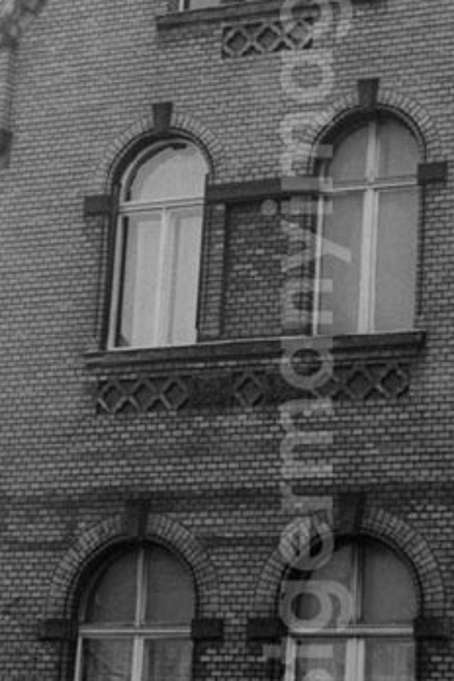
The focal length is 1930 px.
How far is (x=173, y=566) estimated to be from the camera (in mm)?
17547

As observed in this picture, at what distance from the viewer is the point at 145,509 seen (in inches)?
691

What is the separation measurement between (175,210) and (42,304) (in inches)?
62.3

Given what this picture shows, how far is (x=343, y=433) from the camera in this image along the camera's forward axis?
16903mm

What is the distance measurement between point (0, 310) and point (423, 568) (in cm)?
515

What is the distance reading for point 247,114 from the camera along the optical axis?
18.1 meters

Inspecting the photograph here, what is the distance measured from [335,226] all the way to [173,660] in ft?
13.7

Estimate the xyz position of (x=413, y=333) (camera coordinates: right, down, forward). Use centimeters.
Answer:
(162, -6, 1668)

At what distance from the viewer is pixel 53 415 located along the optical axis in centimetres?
1828

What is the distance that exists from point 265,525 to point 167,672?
5.30ft

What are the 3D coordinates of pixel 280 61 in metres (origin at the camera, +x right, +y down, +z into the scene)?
(0.51, -2.63, 18.14)

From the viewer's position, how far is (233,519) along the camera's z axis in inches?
675

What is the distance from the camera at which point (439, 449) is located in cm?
1650

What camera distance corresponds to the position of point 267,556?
55.5 feet

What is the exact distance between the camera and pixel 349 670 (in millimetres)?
16545

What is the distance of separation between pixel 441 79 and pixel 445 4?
736 mm

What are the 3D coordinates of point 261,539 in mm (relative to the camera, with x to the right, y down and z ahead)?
(302, 1743, 16973)

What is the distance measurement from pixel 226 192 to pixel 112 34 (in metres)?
2.32
